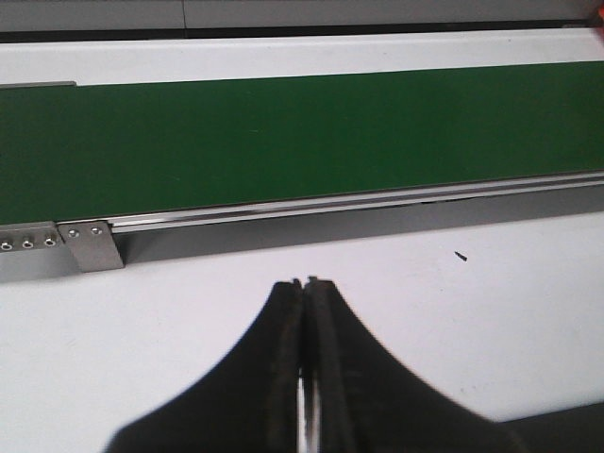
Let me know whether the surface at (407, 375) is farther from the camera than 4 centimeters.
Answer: yes
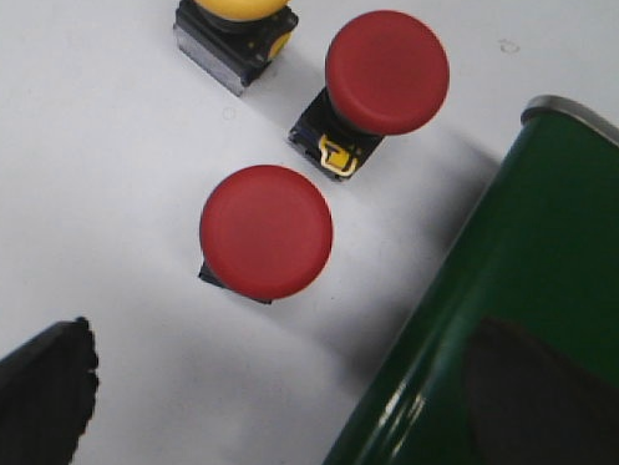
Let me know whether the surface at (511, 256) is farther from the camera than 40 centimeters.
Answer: no
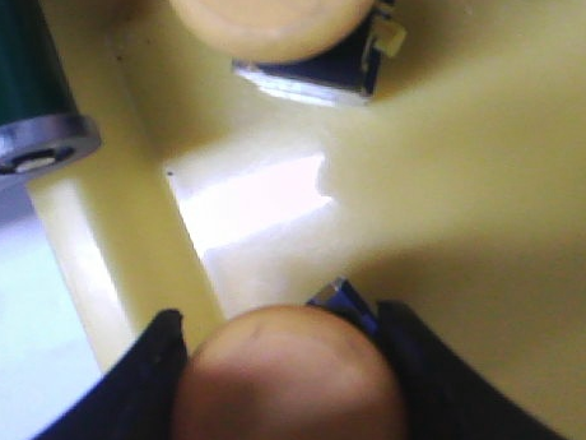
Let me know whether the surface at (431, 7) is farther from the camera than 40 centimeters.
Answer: no
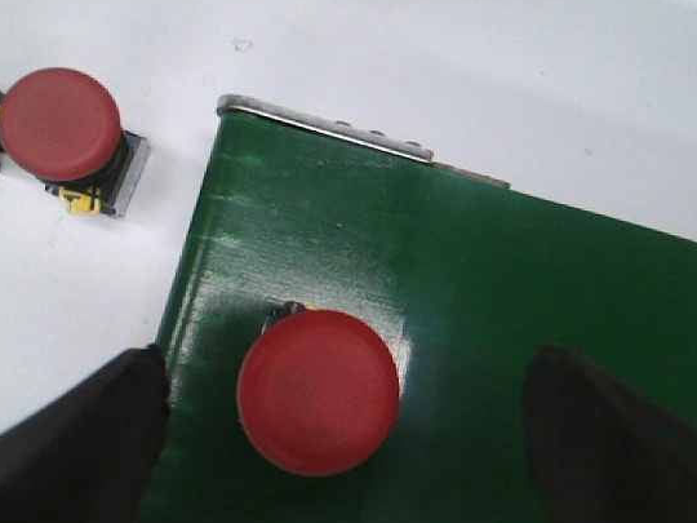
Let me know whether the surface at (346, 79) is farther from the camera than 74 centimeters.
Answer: no
